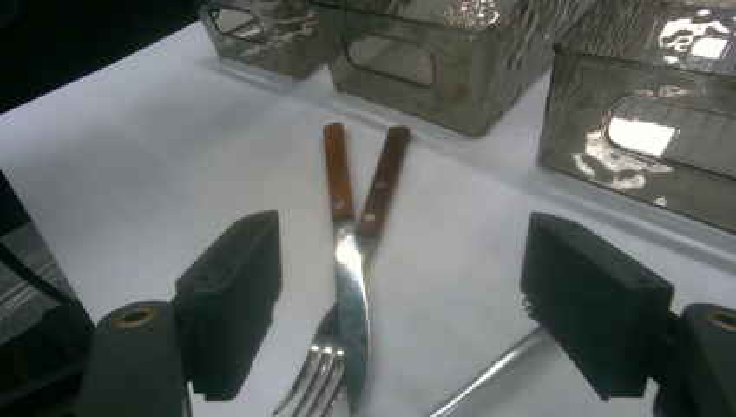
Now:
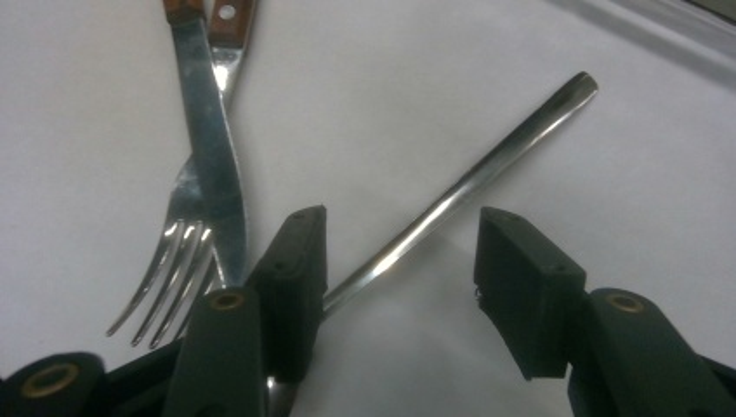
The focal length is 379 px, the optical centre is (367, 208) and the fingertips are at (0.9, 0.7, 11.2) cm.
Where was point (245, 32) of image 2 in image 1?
[379, 229]
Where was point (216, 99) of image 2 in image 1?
[356, 268]
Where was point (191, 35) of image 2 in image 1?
[345, 227]
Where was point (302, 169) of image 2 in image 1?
[411, 319]
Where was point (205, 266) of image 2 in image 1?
[337, 380]
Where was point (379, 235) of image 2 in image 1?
[464, 374]
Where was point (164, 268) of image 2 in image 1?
[310, 373]
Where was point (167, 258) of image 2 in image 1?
[311, 368]
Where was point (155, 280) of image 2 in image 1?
[304, 381]
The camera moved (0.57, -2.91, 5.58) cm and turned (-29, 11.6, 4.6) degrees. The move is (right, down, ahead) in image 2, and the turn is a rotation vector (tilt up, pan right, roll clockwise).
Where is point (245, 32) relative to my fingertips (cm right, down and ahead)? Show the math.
Same point in image 1: (379, 229)
Lens distortion: small
With the camera's turn undone = (379, 229) rotated by (29, -11.6, -4.6) degrees = (290, 25)
Shift in x = 290 - 245 = 45 px
Pixels from centre = 290 - 367 = -77 px
Depth = (focal length × move right - pixels from centre × move ahead) / shift = (379 × 0.57 - (-77) × 5.58) / 45 = (216.03 - (-429.66)) / 45 = 645.69 / 45 = 14.3 cm
Right of the camera = (x - centre x) × depth / focal length = (245 - 367) × 14.3 / 379 = -4.6 cm
Down from the camera = (y - centre y) × depth / focal length = (32 - 208) × 14.3 / 379 = -6.6 cm
From the fingertips = (right, down, depth) - fingertips = (-4.6, -6.6, 14.3) - (0.9, 0.7, 11.2) = (-5.5, -7.3, 3.1) cm
If I closed now, would that point be between the fingertips? no
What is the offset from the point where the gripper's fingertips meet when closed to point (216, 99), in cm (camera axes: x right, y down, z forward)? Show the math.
Same point in image 1: (356, 268)
Lens distortion: small
With the camera's turn undone = (356, 268) rotated by (29, -11.6, -4.6) degrees = (270, 73)
Shift in x = 270 - 216 = 54 px
Pixels from centre = 270 - 367 = -97 px
Depth = (focal length × move right - pixels from centre × move ahead) / shift = (379 × 0.57 - (-97) × 5.58) / 54 = (216.03 - (-541.26)) / 54 = 757.29 / 54 = 14.0 cm
Right of the camera = (x - centre x) × depth / focal length = (216 - 367) × 14.0 / 379 = -5.6 cm
Down from the camera = (y - centre y) × depth / focal length = (99 - 208) × 14.0 / 379 = -4.0 cm
From the fingertips = (right, down, depth) - fingertips = (-5.6, -4.0, 14.0) - (0.9, 0.7, 11.2) = (-6.5, -4.7, 2.8) cm
If I closed now, would that point be between the fingertips? no
